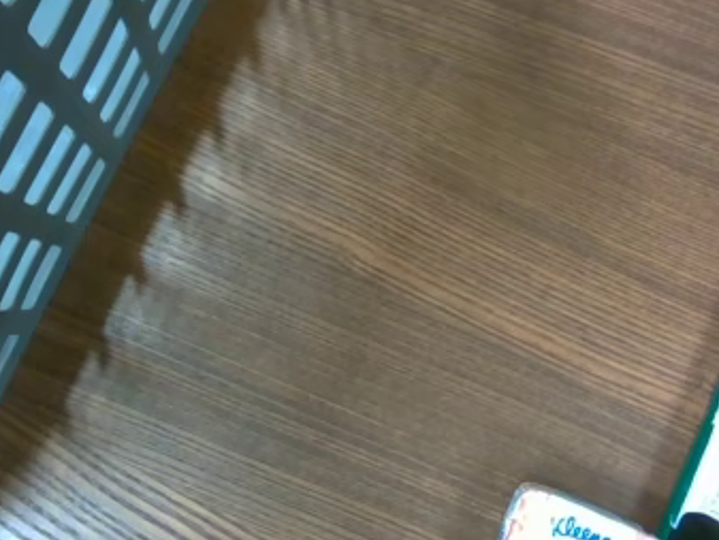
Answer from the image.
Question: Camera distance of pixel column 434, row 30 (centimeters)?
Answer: Somewhere near 31.8 centimeters.

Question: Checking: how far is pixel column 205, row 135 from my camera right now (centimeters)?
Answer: Somewhere near 30.8 centimeters.

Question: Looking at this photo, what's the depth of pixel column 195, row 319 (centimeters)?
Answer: Somewhere near 29.8 centimeters.

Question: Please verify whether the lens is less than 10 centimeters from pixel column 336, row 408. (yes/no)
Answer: No.

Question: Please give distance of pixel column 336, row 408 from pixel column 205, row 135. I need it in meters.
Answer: About 0.133 meters apart.

